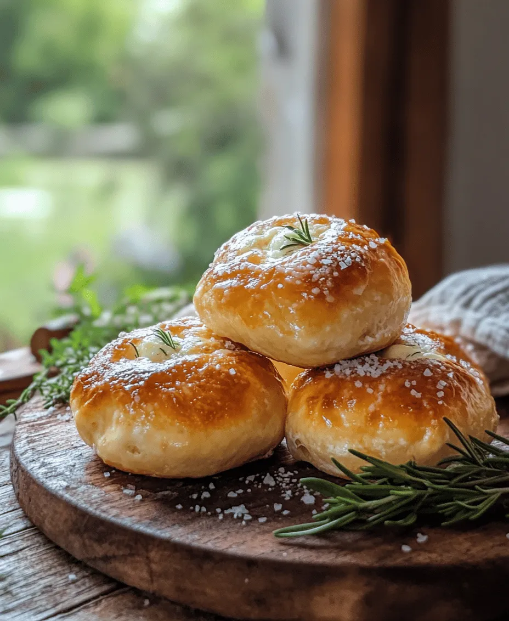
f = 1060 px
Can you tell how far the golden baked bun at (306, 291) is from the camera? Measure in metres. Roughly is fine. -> It's roughly 0.40 m from the lens.
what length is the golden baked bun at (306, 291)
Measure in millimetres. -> Somewhere around 83 mm.
